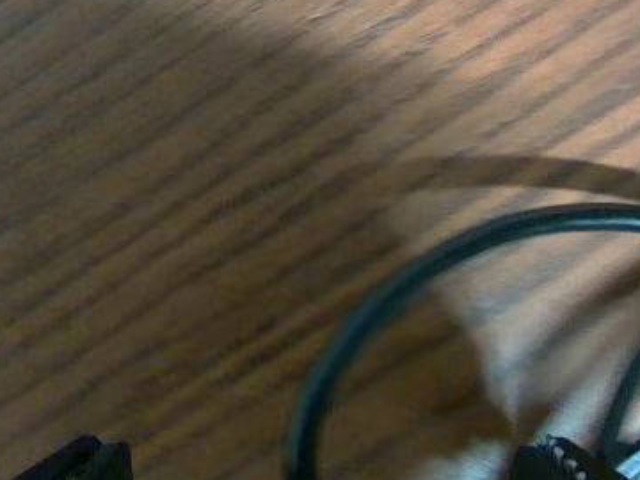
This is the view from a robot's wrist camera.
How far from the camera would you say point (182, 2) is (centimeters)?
10.2
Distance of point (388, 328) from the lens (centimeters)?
10.5
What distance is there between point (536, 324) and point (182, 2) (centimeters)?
8.6
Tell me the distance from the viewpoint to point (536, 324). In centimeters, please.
10.7
